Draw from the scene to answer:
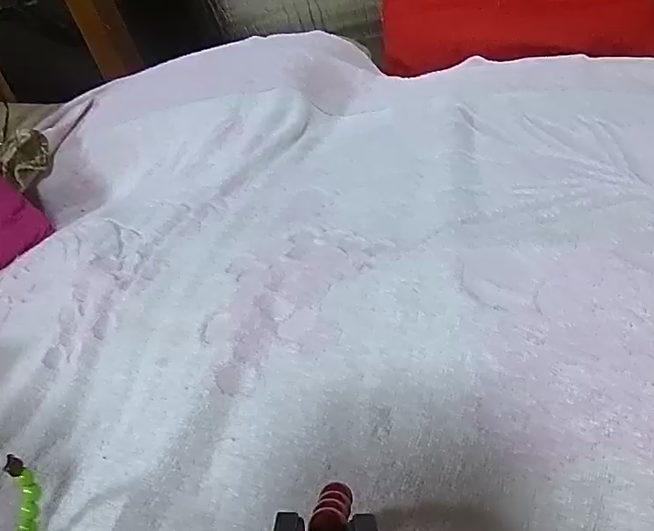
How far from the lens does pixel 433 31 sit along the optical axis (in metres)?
0.68

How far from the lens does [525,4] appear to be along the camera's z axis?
623mm

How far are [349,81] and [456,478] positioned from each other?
1.650ft

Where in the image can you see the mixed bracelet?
[3, 515]

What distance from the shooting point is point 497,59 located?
0.64 meters

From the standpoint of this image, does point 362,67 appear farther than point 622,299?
Yes

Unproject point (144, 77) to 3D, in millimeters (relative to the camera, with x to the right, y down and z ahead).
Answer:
(-255, -282, 716)

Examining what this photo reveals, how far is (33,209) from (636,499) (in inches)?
26.24

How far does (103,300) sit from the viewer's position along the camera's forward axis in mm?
357

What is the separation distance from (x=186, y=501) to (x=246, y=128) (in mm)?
410

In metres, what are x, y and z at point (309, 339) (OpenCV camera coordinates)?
(-0.008, 0.035, 0.252)

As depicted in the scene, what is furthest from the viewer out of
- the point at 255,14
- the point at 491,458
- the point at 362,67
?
the point at 255,14

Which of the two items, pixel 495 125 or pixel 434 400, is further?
pixel 495 125

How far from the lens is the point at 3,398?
309 mm

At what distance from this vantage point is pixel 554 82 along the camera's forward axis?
1.504 feet

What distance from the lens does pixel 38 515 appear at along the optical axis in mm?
217

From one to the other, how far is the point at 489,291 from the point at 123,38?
0.92 metres

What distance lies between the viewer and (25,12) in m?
0.88
